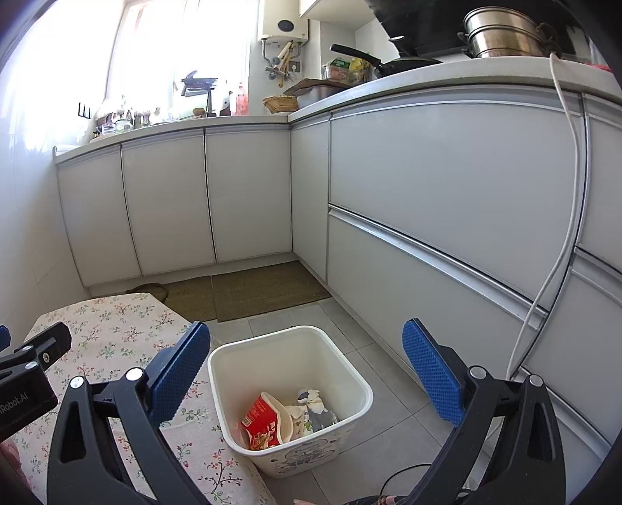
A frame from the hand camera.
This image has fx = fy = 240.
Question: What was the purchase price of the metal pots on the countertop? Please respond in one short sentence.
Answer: The photo does not show what the pots cost, so this cannot be determined.

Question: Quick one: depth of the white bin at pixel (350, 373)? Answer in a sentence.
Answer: Looking through the camera, the white bin at pixel (350, 373) is about 35 cm away.

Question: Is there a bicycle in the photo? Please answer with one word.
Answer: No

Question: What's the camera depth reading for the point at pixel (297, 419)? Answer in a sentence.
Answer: The point at pixel (297, 419) has a depth from the camera of 41 cm.

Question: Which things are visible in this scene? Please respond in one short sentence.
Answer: A white bin holding discarded packaging, a floral cloth, light cabinets, a countertop, a frying pan, metal pots, a mat and a gripper are visible.

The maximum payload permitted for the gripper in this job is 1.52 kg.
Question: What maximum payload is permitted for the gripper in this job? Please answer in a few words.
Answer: 1.52 kg

